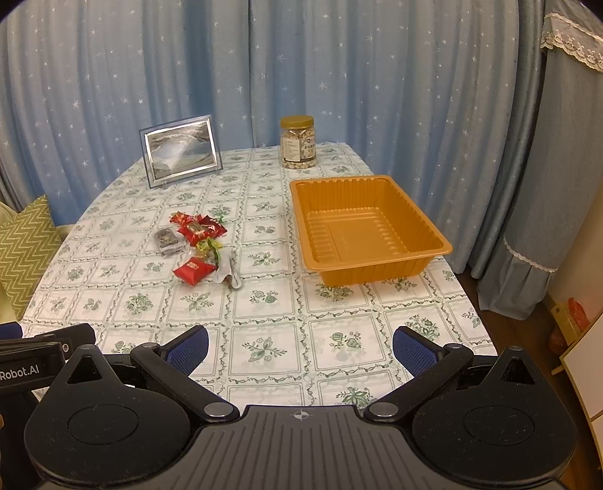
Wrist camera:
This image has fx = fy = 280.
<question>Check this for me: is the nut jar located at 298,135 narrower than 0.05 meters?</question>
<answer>No.</answer>
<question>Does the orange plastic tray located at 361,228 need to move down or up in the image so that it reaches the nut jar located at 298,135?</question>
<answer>Up.</answer>
